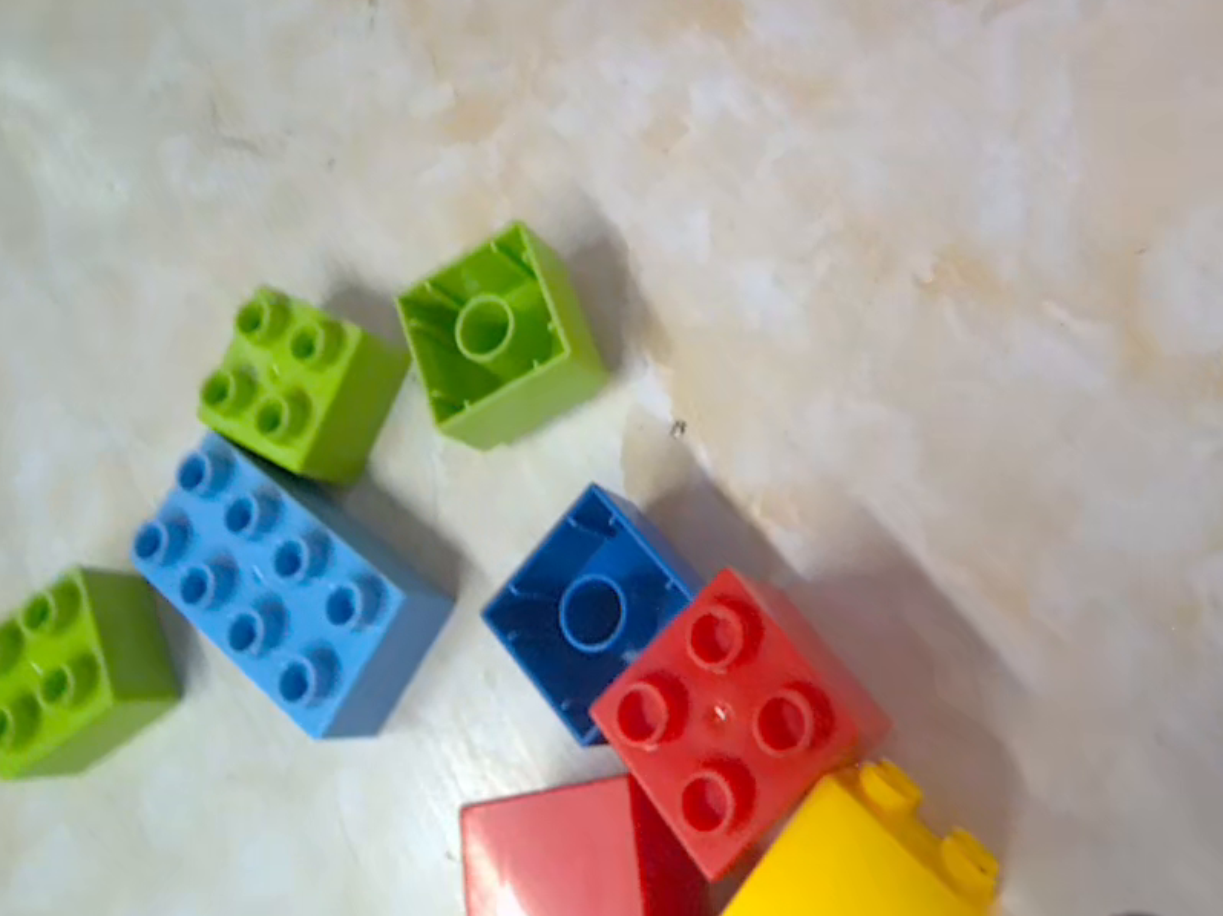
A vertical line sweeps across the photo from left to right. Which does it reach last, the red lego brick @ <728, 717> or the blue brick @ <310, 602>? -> The red lego brick.
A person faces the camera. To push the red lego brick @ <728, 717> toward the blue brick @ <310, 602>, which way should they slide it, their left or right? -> Right.
